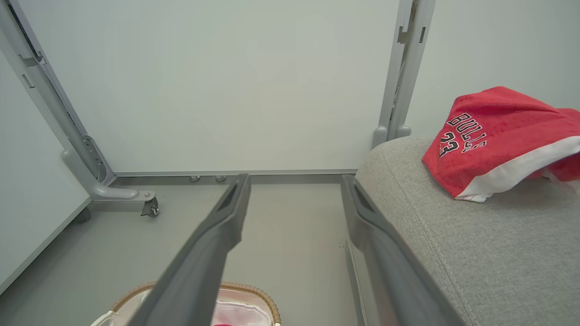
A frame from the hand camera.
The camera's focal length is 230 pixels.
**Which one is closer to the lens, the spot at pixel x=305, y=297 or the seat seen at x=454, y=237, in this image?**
the seat seen at x=454, y=237

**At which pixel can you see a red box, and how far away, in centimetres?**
not in view

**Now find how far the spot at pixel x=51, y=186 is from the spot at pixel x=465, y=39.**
about 111.0 cm

